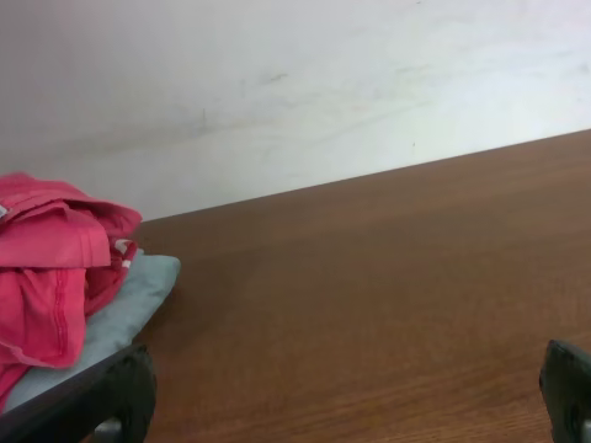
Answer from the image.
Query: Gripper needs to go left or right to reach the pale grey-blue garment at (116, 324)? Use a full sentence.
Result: The pale grey-blue garment at (116, 324) is positioned to the gripper's left.
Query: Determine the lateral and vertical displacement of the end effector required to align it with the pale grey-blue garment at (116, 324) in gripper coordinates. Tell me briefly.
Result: It's 21.1 centimetres left and 16.7 centimetres down.
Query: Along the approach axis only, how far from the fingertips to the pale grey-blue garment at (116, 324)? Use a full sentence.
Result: The fingertips would come level with the pale grey-blue garment at (116, 324) after a forward move of 20.8 centimetres.
